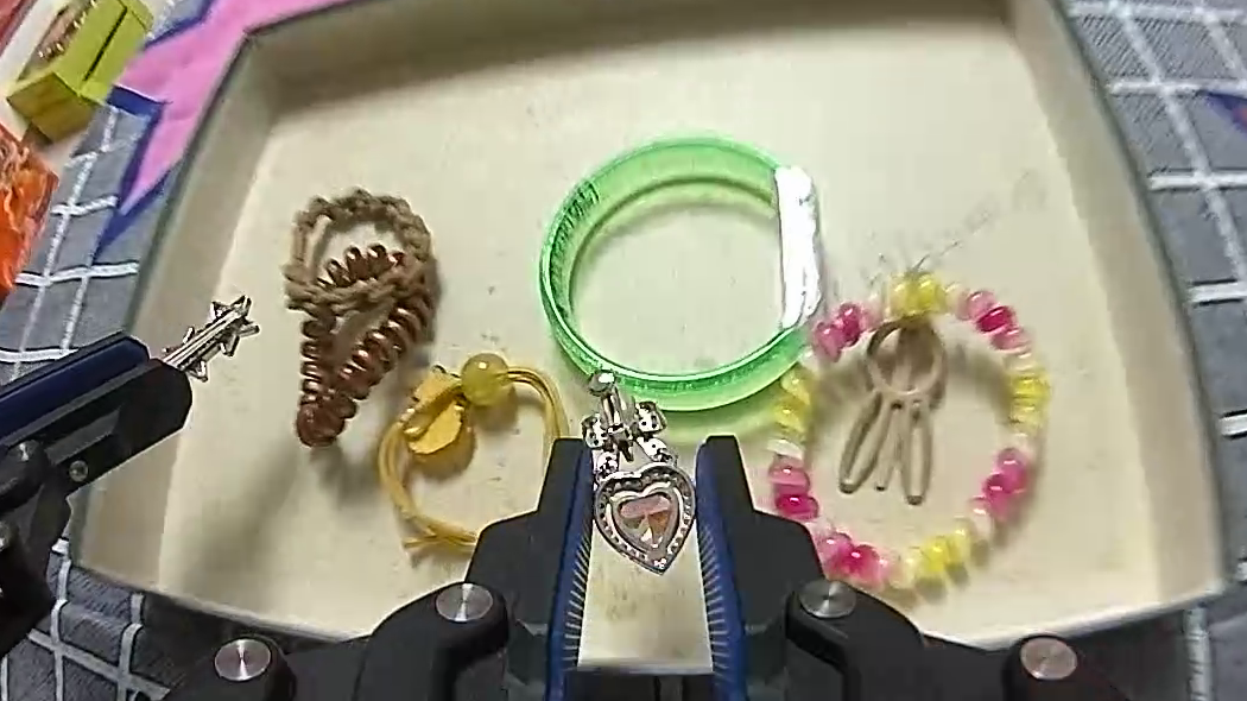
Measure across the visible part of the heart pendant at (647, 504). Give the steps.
Real size ≈ 1.8 cm
Edge pixels: (616, 549), (675, 465)
Size in the image = √((675 − 616)² + (549 − 465)²) = 103 px
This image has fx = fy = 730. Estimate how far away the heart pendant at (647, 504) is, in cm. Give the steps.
Depth = focal length × real size / size in the image = 730 × 1.8 / 103 = 12.8 cm
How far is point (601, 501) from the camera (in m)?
0.13
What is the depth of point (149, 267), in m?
0.20
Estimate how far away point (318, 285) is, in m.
0.20
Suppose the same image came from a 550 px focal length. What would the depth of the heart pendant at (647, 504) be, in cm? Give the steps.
Depth = focal length × real size / size in the image = 550 × 1.8 / 103 = 9.6 cm
